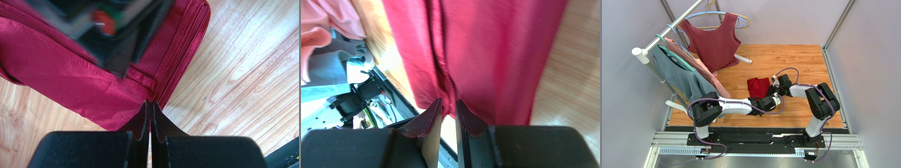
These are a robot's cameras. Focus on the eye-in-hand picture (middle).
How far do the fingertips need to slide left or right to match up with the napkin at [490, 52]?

2.8 cm to the right

